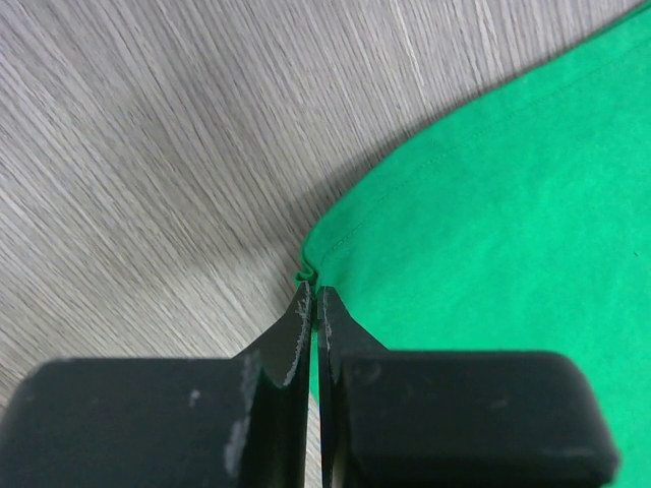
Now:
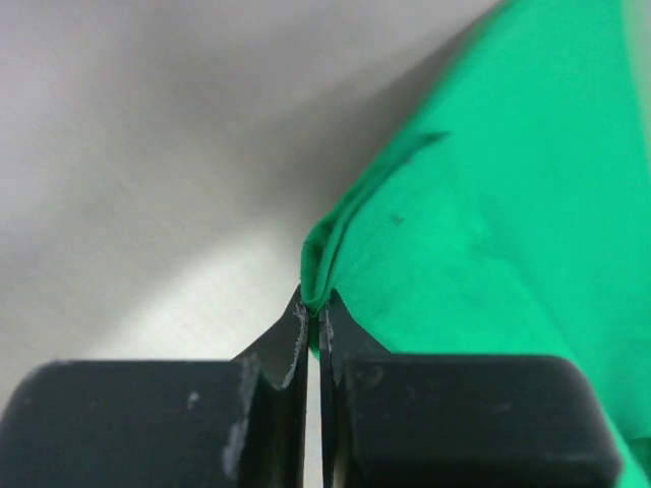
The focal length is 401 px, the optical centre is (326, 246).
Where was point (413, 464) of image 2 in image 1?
on the gripper
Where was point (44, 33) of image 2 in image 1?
out of view
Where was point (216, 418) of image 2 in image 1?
on the gripper
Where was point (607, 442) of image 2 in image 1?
on the gripper
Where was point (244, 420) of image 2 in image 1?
on the gripper
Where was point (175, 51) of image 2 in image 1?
out of view
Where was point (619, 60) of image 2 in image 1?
out of view
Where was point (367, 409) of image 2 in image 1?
on the gripper
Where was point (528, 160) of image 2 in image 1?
out of view
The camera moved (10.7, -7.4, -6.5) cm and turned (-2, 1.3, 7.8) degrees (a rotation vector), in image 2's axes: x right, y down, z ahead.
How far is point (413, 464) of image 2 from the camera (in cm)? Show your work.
Same point in image 1: it moves with the camera, so can't triangulate
Depth ≈ 2.9 cm
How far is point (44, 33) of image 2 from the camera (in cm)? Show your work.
Same point in image 1: out of view, so can't triangulate
Depth ≈ 18.0 cm
